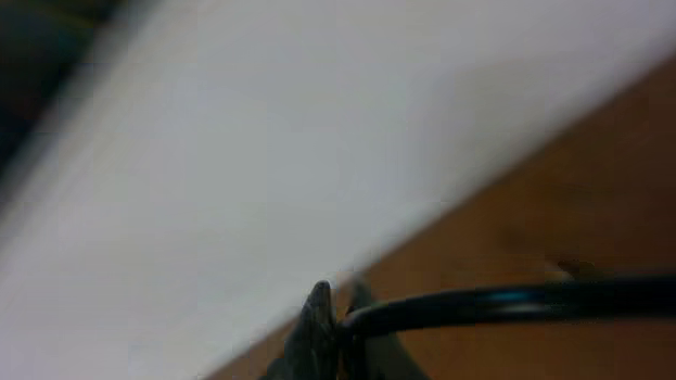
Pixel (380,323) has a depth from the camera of 69 millimetres.
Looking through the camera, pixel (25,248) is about 385 millimetres away.
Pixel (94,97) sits 324 millimetres from the camera.
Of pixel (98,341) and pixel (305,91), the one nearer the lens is pixel (305,91).
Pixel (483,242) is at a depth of 385 millimetres.
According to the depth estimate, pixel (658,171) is 312 millimetres from the camera.
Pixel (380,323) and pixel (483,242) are 351 millimetres apart.
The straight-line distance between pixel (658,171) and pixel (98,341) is 694 millimetres.
